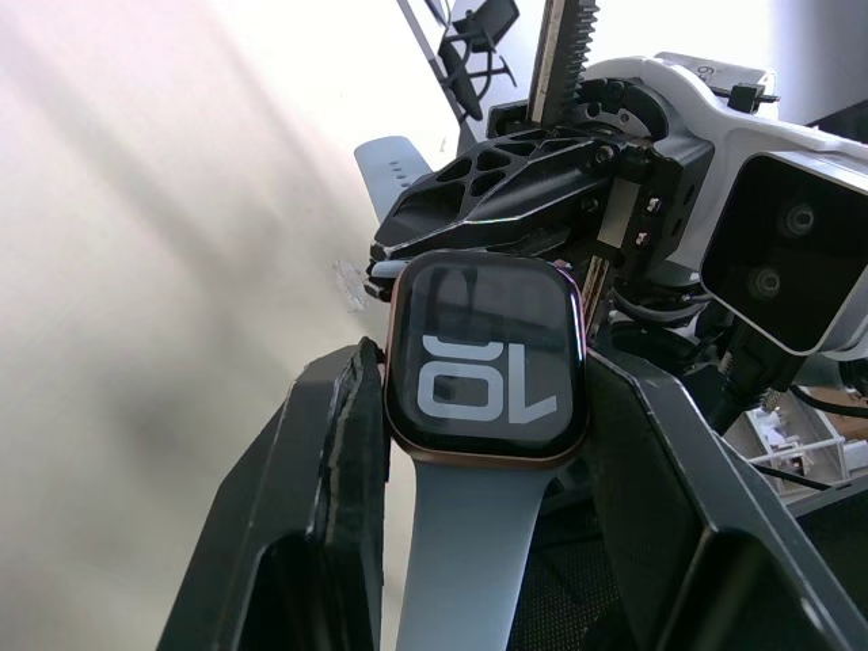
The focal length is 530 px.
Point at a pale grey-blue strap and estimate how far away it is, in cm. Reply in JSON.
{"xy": [461, 549], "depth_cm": 9.3}
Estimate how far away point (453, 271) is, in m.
0.10
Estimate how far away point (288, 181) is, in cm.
22.8
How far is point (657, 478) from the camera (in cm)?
6.4
